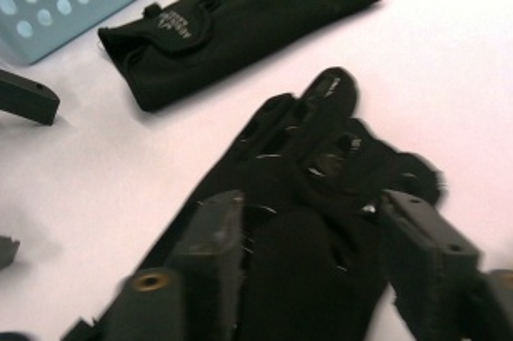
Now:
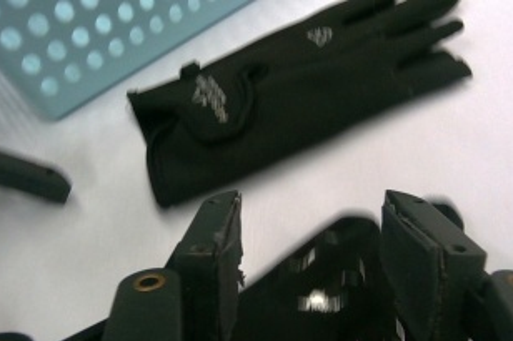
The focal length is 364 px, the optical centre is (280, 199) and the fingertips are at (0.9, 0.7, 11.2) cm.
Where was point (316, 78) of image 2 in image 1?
[261, 2]
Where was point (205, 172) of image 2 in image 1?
[177, 77]
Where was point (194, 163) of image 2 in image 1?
[166, 72]
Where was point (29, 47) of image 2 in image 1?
out of view
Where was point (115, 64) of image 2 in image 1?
[82, 12]
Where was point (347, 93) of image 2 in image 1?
[287, 12]
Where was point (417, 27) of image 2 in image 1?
out of view
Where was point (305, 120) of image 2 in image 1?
[255, 33]
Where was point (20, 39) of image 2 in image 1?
out of view
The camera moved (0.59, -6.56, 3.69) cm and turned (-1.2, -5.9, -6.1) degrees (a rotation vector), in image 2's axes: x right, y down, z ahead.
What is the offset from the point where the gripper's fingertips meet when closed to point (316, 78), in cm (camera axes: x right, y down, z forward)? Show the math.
In image 1: (261, 2)
Lens distortion: small
Corrected for the turn = (261, 2) rotated by (1.2, 5.9, 6.1) degrees = (320, -7)
Shift in y = -7 - 78 = -85 px
Pixels from centre = -7 - 199 = -206 px
Depth = (focal length · move down - pixels from centre · move ahead) / shift = (364 · (-6.56) - (-206) · 3.69) / (-85) = (-2387.84 - (-760.14)) / (-85) = -1627.7 / (-85) = 19.1 cm
Right of the camera = (x - centre x) · depth / focal length = (316 - 280) · 19.1 / 364 = 1.9 cm
Down from the camera = (y - centre y) · depth / focal length = (78 - 199) · 19.1 / 364 = -6.3 cm
From the fingertips = (right, down, depth) - fingertips = (1.9, -6.3, 19.1) - (0.9, 0.7, 11.2) = (1.0, -7.0, 7.9) cm
Is that point where the fingertips would close? no
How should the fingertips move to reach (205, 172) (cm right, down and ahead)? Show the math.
In image 1: (177, 77)
Lens distortion: small
Corrected for the turn = (177, 77) rotated by (1.2, 5.9, 6.1) degrees = (229, 63)
Shift in y = 63 - 172 = -109 px
Pixels from centre = 63 - 199 = -136 px
Depth = (focal length · move down - pixels from centre · move ahead) / shift = (364 · (-6.56) - (-136) · 3.69) / (-109) = (-2387.84 - (-501.84)) / (-109) = -1886 / (-109) = 17.3 cm
Right of the camera = (x - centre x) · depth / focal length = (205 - 280) · 17.3 / 364 = -3.6 cm
Down from the camera = (y - centre y) · depth / focal length = (172 - 199) · 17.3 / 364 = -1.3 cm
From the fingertips = (right, down, depth) - fingertips = (-3.6, -1.3, 17.3) - (0.9, 0.7, 11.2) = (-4.5, -2.0, 6.1) cm
Is that point where the fingertips would close? no
